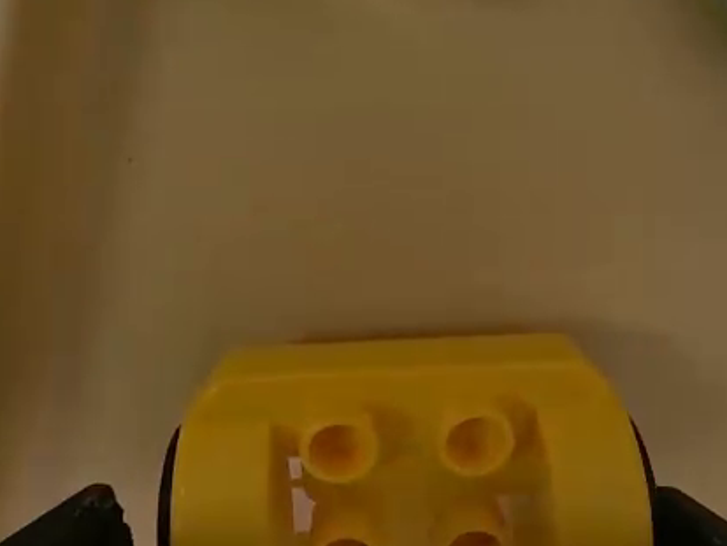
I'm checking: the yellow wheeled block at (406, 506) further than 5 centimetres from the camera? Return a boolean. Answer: true
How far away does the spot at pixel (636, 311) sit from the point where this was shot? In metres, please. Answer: Roughly 0.103 metres.
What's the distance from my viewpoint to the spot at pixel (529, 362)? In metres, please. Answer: Maybe 0.090 metres.
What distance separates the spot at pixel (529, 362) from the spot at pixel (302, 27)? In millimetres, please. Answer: About 53 millimetres, straight-line.
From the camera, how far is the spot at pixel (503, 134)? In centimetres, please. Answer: I'd say 9.5 centimetres.
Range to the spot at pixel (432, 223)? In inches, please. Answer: Its depth is about 3.9 inches.
